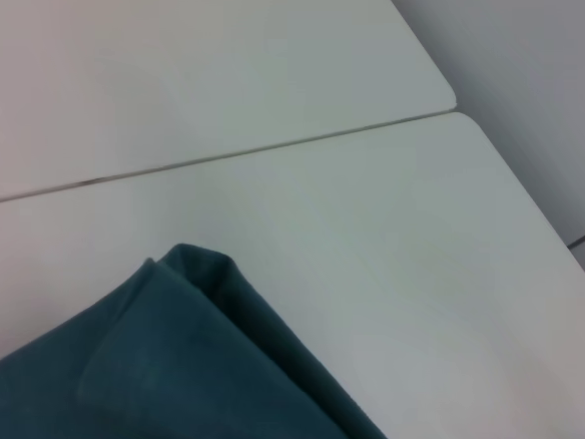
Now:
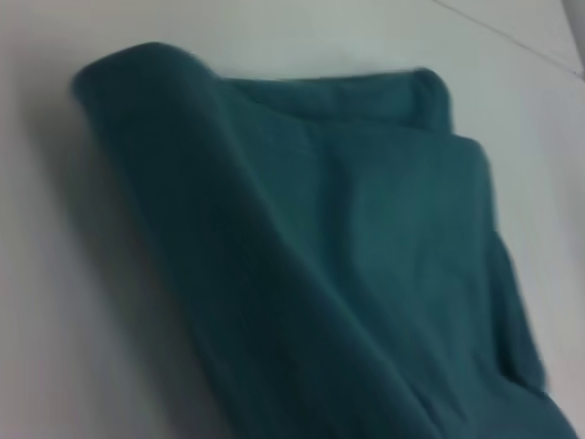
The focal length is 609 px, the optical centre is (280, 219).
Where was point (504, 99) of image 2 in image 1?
[327, 210]
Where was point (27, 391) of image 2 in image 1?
out of view
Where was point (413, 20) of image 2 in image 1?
[193, 199]
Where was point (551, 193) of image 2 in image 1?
[404, 279]
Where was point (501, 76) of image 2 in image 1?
[321, 186]
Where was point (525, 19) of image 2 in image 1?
[349, 97]
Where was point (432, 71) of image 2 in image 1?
[219, 246]
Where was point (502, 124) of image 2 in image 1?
[327, 241]
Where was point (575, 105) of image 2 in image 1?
[431, 153]
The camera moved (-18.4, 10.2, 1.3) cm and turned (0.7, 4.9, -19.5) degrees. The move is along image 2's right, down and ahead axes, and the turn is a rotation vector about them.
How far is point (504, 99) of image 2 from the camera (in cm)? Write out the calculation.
Match in image 1: (327, 210)
Lens distortion: small
Corrected for the turn = (327, 210) rotated by (-0.7, -4.9, 19.5) degrees = (275, 225)
Shift in x = 275 - 504 = -229 px
Pixels from centre = 275 - 280 = -5 px
Depth = (focal length * move right - pixels from centre * move ahead) / shift = (609 * (-18.4) - (-5) * 1.3) / (-229) = (-11205.6 - (-6.5)) / (-229) = -11199.1 / (-229) = 48.9 cm
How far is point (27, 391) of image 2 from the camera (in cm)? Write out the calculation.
Match in image 1: out of view, so can't triangulate
Estimated depth ~ 17.4 cm
